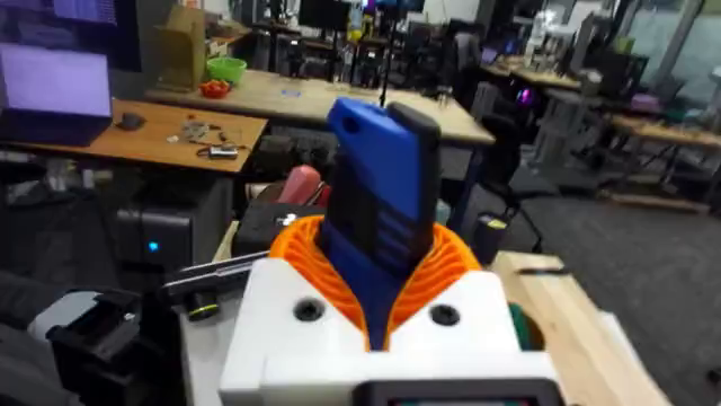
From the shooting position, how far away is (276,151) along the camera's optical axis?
2.67 m

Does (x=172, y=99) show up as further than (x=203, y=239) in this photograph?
Yes

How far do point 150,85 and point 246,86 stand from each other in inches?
20.43

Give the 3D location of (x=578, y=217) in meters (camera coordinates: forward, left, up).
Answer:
(3.304, -1.709, -0.161)

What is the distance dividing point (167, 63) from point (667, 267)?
132.45 inches

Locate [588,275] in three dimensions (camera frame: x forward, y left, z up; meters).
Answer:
(2.554, -1.384, -0.489)

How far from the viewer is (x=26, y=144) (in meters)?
1.38

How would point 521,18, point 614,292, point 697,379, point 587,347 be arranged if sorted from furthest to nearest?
1. point 521,18
2. point 614,292
3. point 697,379
4. point 587,347

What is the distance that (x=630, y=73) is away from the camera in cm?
408.4

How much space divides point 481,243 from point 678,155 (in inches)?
178.07

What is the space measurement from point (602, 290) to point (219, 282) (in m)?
2.68

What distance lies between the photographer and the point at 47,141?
1.41 m

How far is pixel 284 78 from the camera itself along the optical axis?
2769mm

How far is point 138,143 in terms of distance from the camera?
4.943ft

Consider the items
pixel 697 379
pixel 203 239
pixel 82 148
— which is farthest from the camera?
pixel 697 379

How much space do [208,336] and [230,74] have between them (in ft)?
7.73

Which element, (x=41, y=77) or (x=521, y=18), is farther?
(x=521, y=18)

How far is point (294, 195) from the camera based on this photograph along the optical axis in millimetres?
1105

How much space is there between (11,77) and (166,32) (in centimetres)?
74.3

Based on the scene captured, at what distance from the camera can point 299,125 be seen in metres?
2.14

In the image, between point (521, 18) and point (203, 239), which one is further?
point (521, 18)

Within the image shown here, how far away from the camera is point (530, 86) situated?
4.38 m

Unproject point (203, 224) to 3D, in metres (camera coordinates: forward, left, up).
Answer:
(1.623, 0.638, -0.110)
